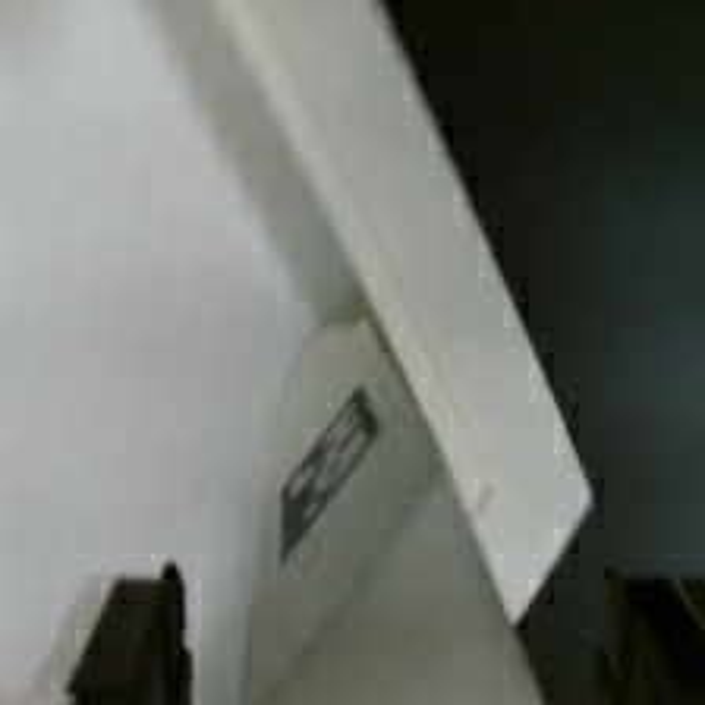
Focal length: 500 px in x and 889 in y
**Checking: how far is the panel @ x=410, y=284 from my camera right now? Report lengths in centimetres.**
~12.1 cm

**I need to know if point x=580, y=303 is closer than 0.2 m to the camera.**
Yes

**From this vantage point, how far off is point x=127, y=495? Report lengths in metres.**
~0.143 m

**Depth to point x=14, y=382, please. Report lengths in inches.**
~5.4 in

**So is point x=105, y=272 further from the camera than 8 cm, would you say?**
Yes

